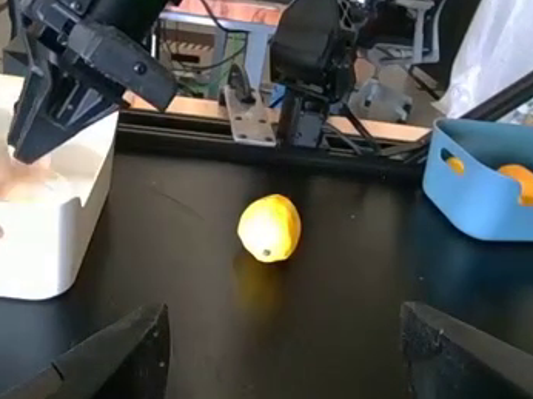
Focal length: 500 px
Tell me how far into the scene the white basket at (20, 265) sits, measured from the camera. (in inches)
12.9 in.
how far left-right is the white basket relative to the hand
(in inches)
Left by 6.2 in.
